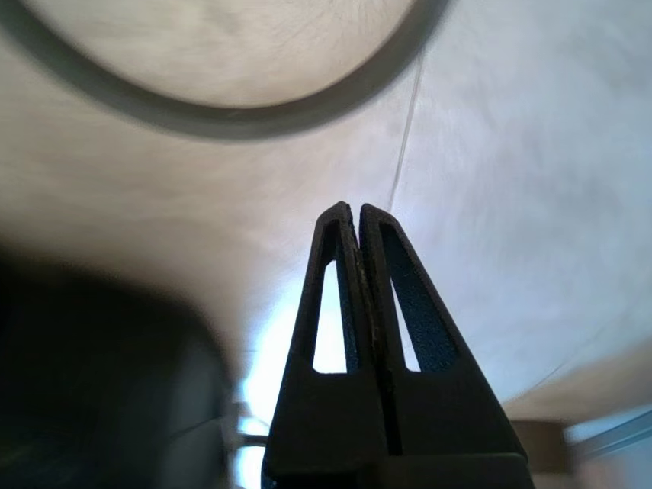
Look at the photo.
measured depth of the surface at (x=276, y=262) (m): 0.499
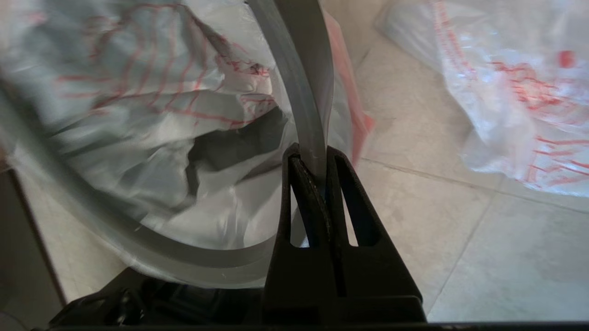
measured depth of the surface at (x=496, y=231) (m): 0.450
